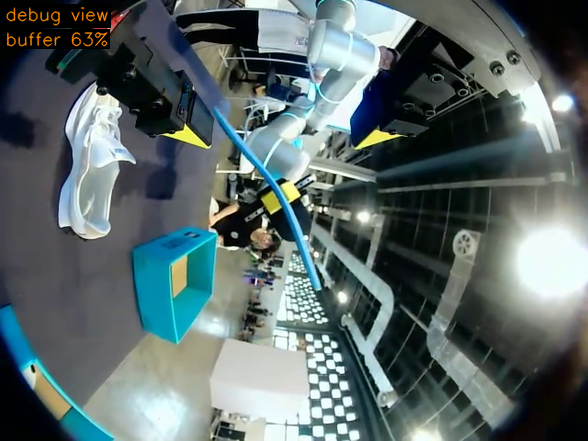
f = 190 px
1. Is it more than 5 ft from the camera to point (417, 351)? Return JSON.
{"estimate": true}
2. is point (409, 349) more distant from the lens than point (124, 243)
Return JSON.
{"estimate": true}
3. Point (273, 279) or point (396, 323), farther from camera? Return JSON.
{"estimate": "point (273, 279)"}
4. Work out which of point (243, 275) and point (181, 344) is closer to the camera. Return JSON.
{"estimate": "point (181, 344)"}
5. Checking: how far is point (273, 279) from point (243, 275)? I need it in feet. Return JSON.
{"estimate_ft": 4.3}
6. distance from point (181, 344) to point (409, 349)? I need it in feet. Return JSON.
{"estimate_ft": 16.9}
